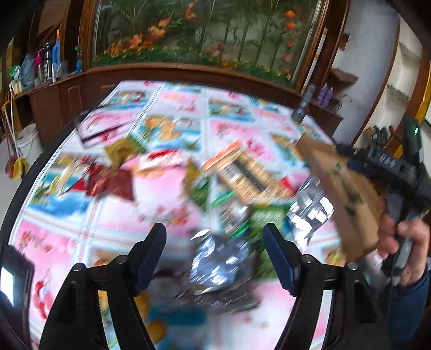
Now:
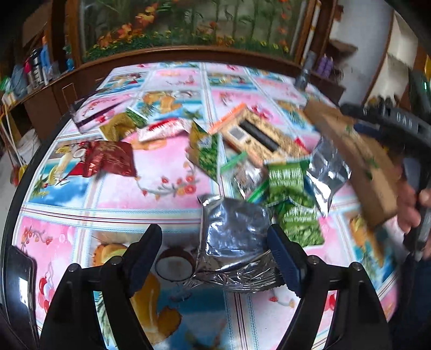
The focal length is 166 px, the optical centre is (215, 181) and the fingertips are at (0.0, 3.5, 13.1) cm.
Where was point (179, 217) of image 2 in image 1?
[171, 244]
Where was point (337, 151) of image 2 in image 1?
[322, 190]
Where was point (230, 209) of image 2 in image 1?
[216, 241]
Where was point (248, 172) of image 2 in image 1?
[235, 210]
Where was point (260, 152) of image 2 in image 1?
[249, 191]
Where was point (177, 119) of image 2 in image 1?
[175, 151]
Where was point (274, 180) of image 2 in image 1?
[258, 219]
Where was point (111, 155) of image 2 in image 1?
[113, 180]
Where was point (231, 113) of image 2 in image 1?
[226, 150]
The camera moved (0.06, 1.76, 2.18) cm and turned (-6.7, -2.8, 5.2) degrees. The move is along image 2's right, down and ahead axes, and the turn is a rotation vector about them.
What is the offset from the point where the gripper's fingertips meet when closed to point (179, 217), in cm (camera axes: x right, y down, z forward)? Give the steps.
Same point in image 1: (171, 244)
Lens distortion: small
Without the rotation = (171, 244) rotated by (6.7, 2.8, -5.2) degrees = (186, 225)
Disparity in y = 225 - 217 = 8 px, too small to triangulate
Estimated depth ≈ 14.9 cm
Right of the camera = (x - centre x) × depth / focal length = (179 - 215) × 14.9 / 166 = -3.2 cm
Down from the camera = (y - centre y) × depth / focal length = (217 - 181) × 14.9 / 166 = 3.2 cm
From the fingertips = (right, down, depth) - fingertips = (-3.2, 3.2, 14.9) - (0.0, 3.5, 13.1) = (-3.2, -0.3, 1.8) cm
Would closing now pinch that exact spot? no
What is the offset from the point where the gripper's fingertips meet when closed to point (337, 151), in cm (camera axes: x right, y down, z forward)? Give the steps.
Same point in image 1: (322, 190)
Lens distortion: too large to triangulate
Estimated depth ≈ 17.8 cm
Right of the camera ≈ 16.6 cm
Down from the camera ≈ -4.0 cm
From the fingertips = (right, down, depth) - fingertips = (16.6, -4.0, 17.8) - (0.0, 3.5, 13.1) = (16.6, -7.5, 4.7) cm
Would closing now pinch that exact spot? no
